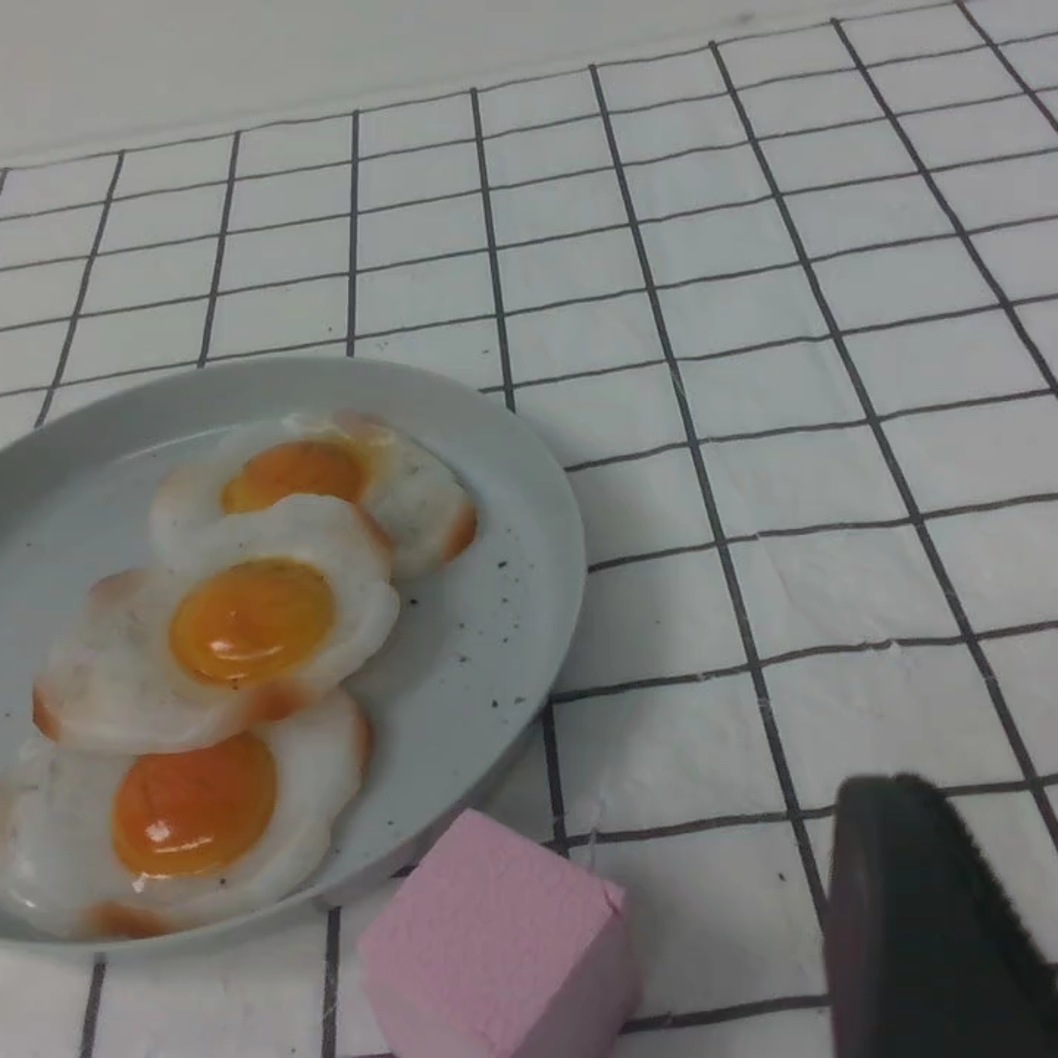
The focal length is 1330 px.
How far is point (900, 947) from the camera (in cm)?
8.7
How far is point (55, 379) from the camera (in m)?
0.43
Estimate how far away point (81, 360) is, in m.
0.44
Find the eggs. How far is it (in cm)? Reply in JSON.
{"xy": [253, 617], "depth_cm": 30.5}
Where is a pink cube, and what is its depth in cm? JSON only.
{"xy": [495, 942], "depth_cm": 21.2}
